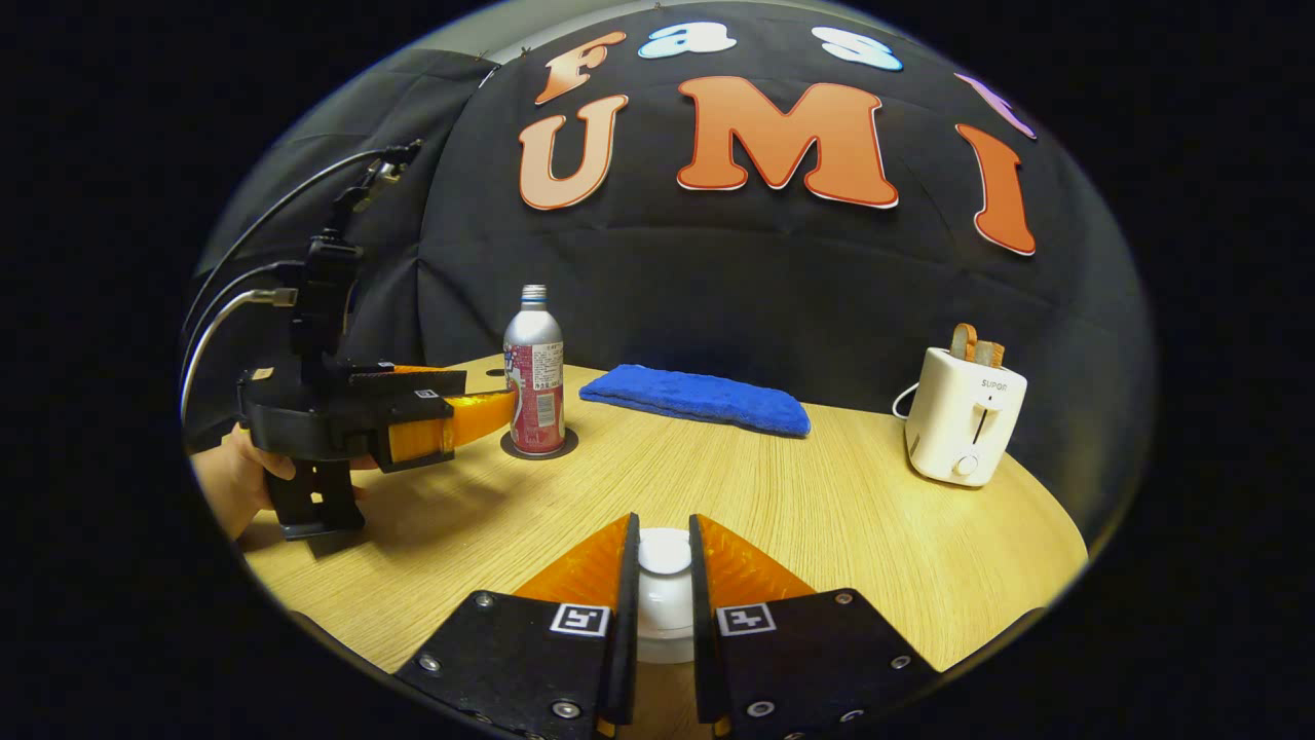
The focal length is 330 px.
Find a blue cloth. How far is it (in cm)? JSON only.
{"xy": [697, 399], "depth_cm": 49.7}
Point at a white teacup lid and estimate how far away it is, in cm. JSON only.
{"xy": [665, 555], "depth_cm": 11.5}
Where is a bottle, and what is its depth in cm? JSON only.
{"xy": [534, 372], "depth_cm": 32.3}
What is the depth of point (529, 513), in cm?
24.7
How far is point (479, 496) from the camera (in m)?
0.254
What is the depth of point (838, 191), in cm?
37.4
